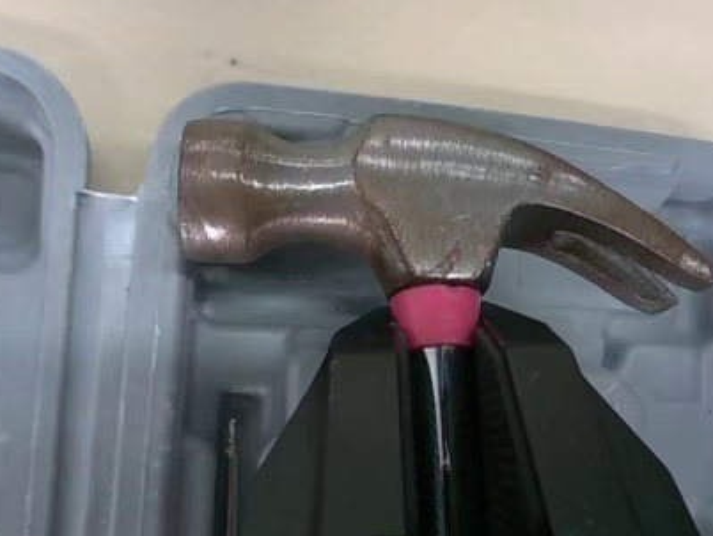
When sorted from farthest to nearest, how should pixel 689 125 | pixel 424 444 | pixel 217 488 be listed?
pixel 689 125
pixel 217 488
pixel 424 444

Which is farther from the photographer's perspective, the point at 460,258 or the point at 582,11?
the point at 582,11

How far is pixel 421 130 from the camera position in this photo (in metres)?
0.096

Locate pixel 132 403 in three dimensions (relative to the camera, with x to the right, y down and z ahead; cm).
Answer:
(-3.3, 2.0, 10.4)

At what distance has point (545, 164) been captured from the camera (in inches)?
3.78

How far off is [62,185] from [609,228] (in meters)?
0.080

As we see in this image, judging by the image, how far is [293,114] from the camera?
0.113 metres

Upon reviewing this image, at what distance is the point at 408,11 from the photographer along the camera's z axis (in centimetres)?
13.0

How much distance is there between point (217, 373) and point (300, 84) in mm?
53

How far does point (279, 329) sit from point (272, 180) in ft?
0.083

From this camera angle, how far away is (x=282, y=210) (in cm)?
9.4

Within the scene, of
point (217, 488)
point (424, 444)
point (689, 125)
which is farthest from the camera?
point (689, 125)

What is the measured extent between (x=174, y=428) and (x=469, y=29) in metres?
0.088

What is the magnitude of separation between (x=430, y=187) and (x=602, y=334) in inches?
1.97

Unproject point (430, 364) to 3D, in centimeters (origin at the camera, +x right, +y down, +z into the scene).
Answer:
(0.9, 1.2, 8.9)

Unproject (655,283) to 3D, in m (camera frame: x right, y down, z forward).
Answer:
(0.045, 0.002, 0.104)

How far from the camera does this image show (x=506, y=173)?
95 millimetres

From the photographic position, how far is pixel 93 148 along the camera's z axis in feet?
0.382

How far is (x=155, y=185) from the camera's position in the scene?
10.9 centimetres

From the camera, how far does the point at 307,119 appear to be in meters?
0.113

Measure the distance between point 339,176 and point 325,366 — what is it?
0.086ft

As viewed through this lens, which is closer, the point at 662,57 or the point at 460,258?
the point at 460,258

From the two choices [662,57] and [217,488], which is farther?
[662,57]
